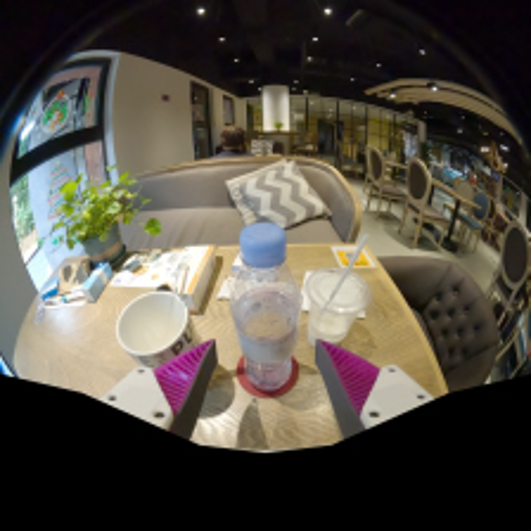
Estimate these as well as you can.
<question>Answer up or down. In the frame, which way is the white cup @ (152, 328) from the blue cap @ (261, 245)?
Options: down | up</question>
<answer>down</answer>
<question>In the image, to move the potted green plant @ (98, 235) to the white cup, is the direction down or up?
Options: down | up</question>
<answer>down</answer>
<question>The tissue box @ (100, 278): which way does the blue cap @ (261, 245) have to move to get there, right or left?
Options: left | right</question>
<answer>left</answer>
<question>Reply with right or left: which side of the blue cap @ (261, 245) is the potted green plant on in the image?
Options: left | right</question>
<answer>left</answer>
<question>which way must the white cup travel sideways to end up centred in the photo?
Options: right | left</question>
<answer>right</answer>
